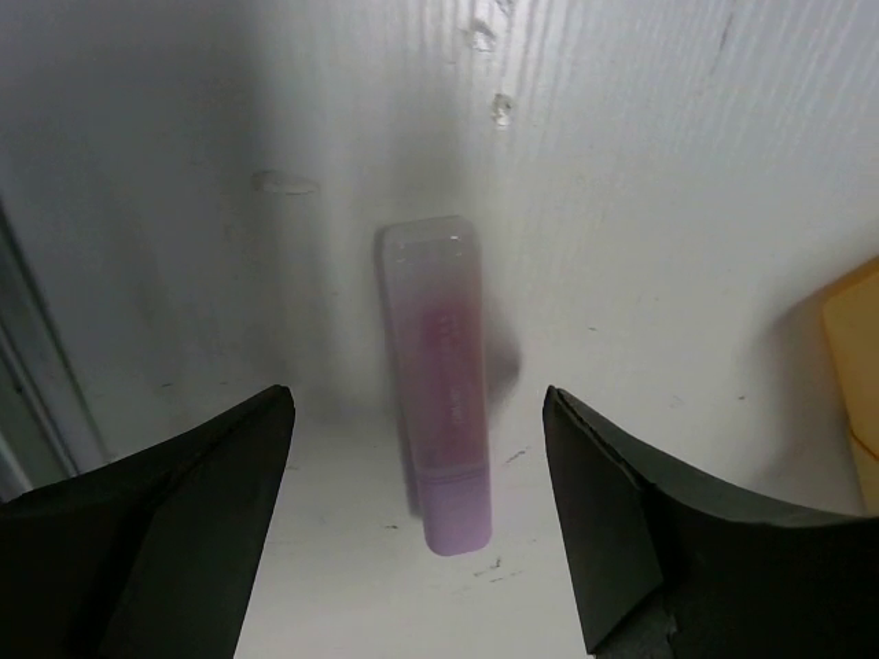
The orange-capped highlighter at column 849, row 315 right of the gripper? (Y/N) Y
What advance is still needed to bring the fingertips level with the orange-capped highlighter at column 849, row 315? ~2.3 cm
